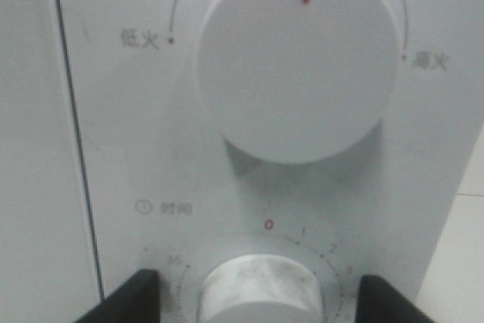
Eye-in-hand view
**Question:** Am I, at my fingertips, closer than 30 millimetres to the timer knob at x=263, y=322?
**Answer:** yep

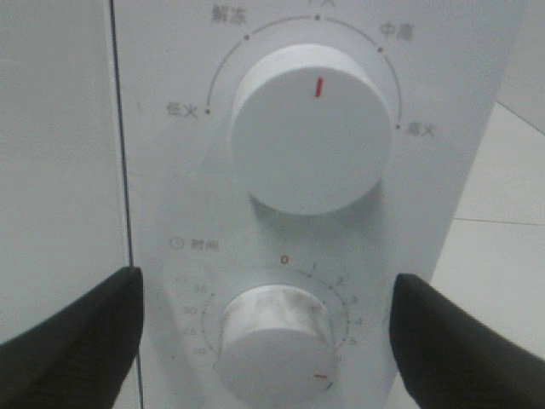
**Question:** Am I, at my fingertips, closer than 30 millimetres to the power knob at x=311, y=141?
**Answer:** nope

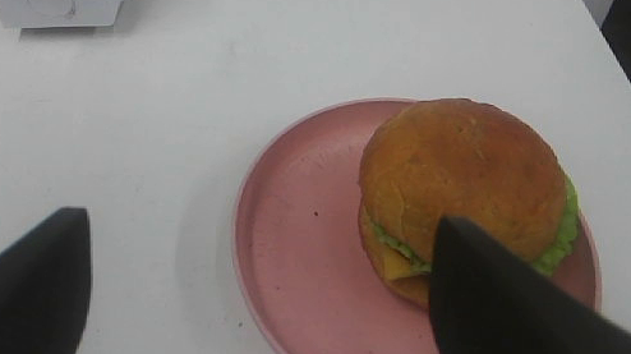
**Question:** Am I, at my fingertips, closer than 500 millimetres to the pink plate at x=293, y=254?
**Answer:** yep

